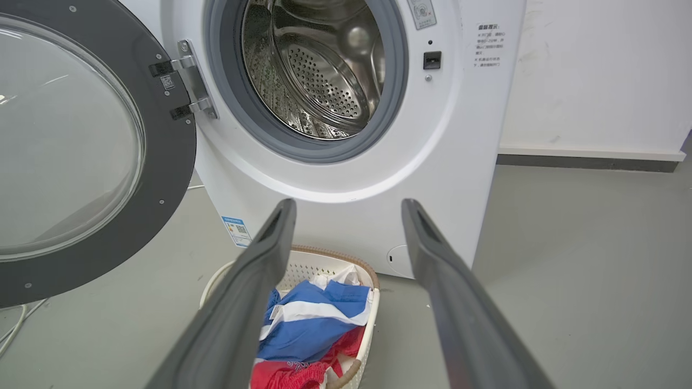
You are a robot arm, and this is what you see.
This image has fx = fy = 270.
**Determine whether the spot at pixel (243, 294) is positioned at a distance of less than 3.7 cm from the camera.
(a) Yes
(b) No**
(b) No

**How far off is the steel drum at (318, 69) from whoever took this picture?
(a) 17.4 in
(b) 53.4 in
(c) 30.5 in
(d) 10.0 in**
(c) 30.5 in

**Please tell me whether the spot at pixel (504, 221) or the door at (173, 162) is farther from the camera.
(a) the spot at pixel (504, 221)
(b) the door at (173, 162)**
(a) the spot at pixel (504, 221)

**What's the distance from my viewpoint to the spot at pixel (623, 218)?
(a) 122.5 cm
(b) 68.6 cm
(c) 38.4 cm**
(b) 68.6 cm

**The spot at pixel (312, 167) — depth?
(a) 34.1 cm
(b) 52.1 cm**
(b) 52.1 cm

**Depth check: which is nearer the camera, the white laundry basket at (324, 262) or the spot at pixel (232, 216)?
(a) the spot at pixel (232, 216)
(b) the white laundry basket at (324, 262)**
(b) the white laundry basket at (324, 262)

